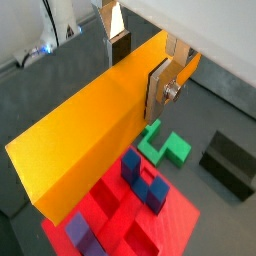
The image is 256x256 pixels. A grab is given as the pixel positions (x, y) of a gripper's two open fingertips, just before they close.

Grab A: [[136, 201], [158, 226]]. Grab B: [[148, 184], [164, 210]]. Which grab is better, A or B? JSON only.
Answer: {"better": "B", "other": "misses"}

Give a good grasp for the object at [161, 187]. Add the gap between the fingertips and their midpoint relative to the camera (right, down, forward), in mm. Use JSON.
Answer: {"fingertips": [[146, 185], [168, 208]], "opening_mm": 53, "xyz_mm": [63, 101, 311]}

